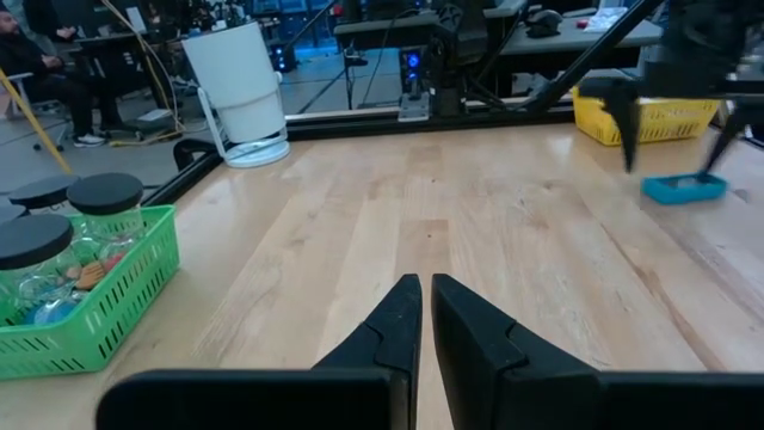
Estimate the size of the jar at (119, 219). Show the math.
Real span ≈ 5.8 cm
Edge pixels: (97, 176), (133, 246)
Span in the image = √((133 − 97)² + (246 − 176)²) = 79 px
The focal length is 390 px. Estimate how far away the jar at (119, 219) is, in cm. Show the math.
Distance from the camera = focal length × real span / span in the image = 390 × 5.8 / 79 = 28.6 cm
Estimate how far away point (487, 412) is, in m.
0.063
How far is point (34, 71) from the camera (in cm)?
326.0
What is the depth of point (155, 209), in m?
0.344
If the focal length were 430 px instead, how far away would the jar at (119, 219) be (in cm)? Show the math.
Distance from the camera = focal length × real span / span in the image = 430 × 5.8 / 79 = 31.6 cm
